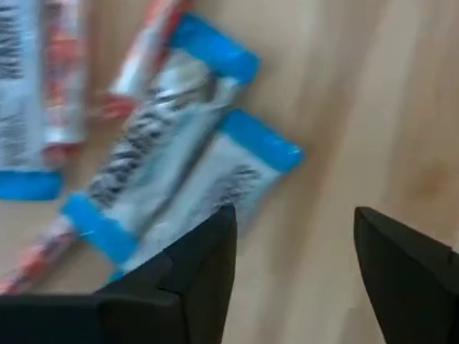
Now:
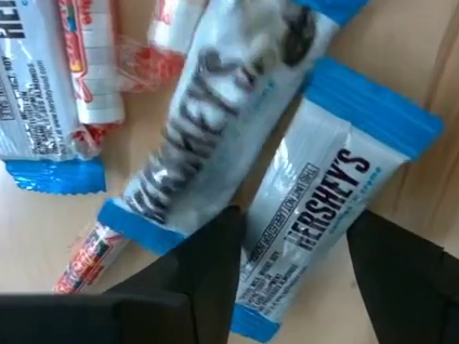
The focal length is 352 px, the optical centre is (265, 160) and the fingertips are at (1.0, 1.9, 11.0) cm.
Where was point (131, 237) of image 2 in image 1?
[80, 231]
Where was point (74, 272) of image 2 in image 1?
[20, 267]
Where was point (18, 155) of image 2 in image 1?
out of view
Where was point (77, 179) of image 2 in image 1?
[37, 186]
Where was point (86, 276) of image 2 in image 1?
[30, 271]
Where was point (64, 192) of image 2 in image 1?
[24, 196]
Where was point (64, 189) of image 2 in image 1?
[25, 194]
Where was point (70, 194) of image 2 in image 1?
[28, 199]
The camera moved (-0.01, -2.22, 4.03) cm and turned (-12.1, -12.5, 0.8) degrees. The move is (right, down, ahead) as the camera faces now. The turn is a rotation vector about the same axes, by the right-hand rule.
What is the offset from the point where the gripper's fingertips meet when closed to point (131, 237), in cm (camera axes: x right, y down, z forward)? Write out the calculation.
Match in image 1: (80, 231)
Lens distortion: small
Corrected for the turn = (80, 231) rotated by (12.1, 12.5, -0.8) degrees = (172, 155)
Shift in y = 155 - 237 = -82 px
Pixels from centre = 155 - 160 = -5 px
Depth = (focal length · move down - pixels from centre · move ahead) / shift = (352 · (-2.22) - (-5) · 4.03) / (-82) = (-781.44 - (-20.15)) / (-82) = -761.29 / (-82) = 9.3 cm
Right of the camera = (x - centre x) · depth / focal length = (131 - 265) · 9.3 / 352 = -3.5 cm
Down from the camera = (y - centre y) · depth / focal length = (237 - 160) · 9.3 / 352 = 2.0 cm
From the fingertips = (right, down, depth) - fingertips = (-3.5, 2.0, 9.3) - (1.0, 1.9, 11.0) = (-4.5, 0.1, -1.7) cm
Between the fingers? maybe
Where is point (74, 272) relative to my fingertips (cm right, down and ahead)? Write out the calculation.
Match in image 1: (20, 267)
Lens distortion: small
Corrected for the turn = (20, 267) rotated by (12.1, 12.5, -0.8) degrees = (128, 185)
Shift in y = 185 - 272 = -87 px
Pixels from centre = 185 - 160 = 25 px
Depth = (focal length · move down - pixels from centre · move ahead) / shift = (352 · (-2.22) - 25 · 4.03) / (-87) = (-781.44 - 100.75) / (-87) = -882.19 / (-87) = 10.1 cm
Right of the camera = (x - centre x) · depth / focal length = (74 - 265) · 10.1 / 352 = -5.5 cm
Down from the camera = (y - centre y) · depth / focal length = (272 - 160) · 10.1 / 352 = 3.2 cm
From the fingertips = (right, down, depth) - fingertips = (-5.5, 3.2, 10.1) - (1.0, 1.9, 11.0) = (-6.5, 1.3, -0.9) cm
Between the fingers? no
